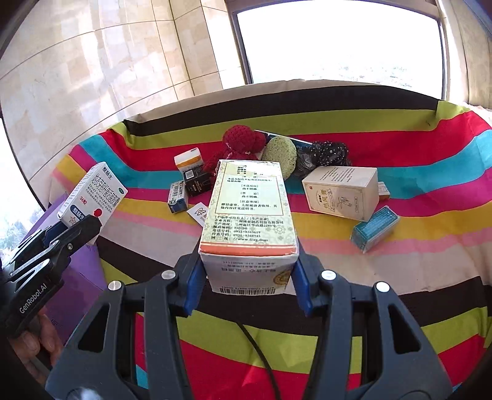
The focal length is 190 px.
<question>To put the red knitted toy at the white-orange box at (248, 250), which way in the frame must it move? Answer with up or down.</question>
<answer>Down.</answer>
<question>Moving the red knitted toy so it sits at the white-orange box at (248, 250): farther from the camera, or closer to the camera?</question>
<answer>Closer.</answer>
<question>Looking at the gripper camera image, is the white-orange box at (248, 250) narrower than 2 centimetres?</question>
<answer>No.</answer>
